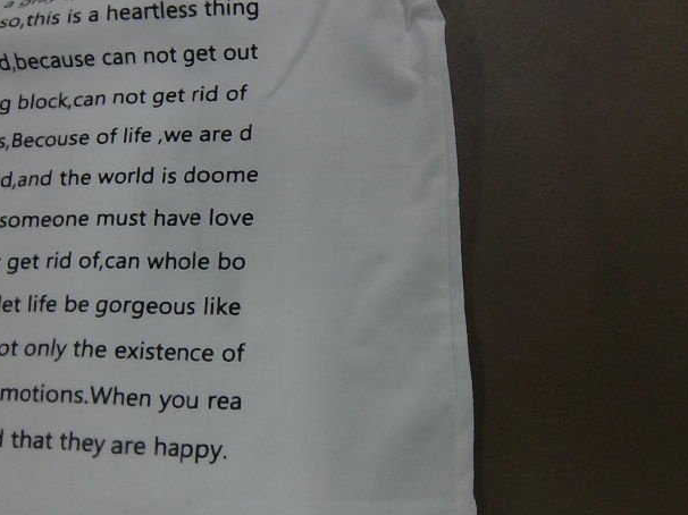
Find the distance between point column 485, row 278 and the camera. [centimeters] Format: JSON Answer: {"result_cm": 24.6}
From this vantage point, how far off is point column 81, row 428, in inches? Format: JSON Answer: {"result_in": 10.1}
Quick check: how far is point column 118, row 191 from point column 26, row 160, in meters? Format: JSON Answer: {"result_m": 0.058}
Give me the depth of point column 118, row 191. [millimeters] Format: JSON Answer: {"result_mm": 275}
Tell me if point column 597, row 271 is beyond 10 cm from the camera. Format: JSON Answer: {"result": true}
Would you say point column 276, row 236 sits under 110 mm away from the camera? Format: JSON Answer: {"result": false}
